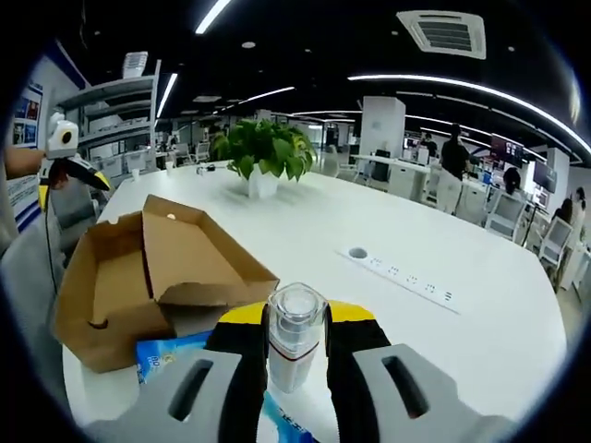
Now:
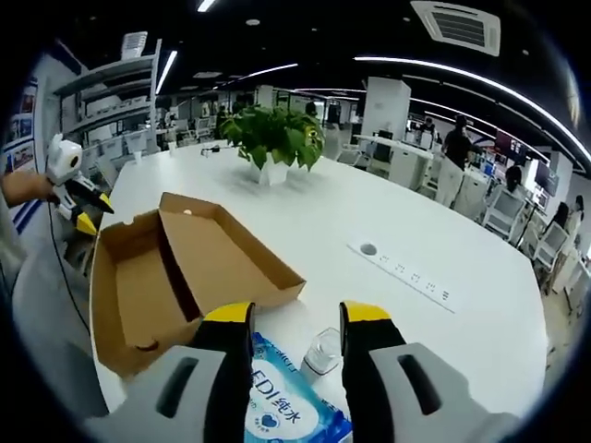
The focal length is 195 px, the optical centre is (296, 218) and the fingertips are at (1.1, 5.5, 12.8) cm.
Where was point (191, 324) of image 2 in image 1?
[142, 305]
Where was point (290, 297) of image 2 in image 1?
[260, 293]
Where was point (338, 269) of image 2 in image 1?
[323, 273]
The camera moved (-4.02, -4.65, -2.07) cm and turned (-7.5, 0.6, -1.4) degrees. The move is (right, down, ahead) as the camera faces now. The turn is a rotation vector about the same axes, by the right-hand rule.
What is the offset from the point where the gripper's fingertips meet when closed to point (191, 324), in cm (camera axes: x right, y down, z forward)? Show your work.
Same point in image 1: (142, 305)
Lens distortion: noticeable, but triangulation still works here
With the camera's turn undone = (142, 305) rotated by (7.5, -0.6, 1.4) degrees = (144, 273)
Shift in y = 273 - 324 = -51 px
Pixels from centre = 273 - 218 = 55 px
Depth = (focal length * move down - pixels from centre * move ahead) / shift = (195 * (-4.65) - 55 * (-2.07)) / (-51) = (-906.75 - (-113.85)) / (-51) = -792.9 / (-51) = 15.5 cm
Right of the camera ~ -10.7 cm
Down from the camera ~ 10.8 cm
Offset = (right, down, depth) - fingertips = (-10.7, 10.8, 15.5) - (1.1, 5.5, 12.8) = (-11.8, 5.3, 2.7) cm
Is that point where the fingertips would close? no
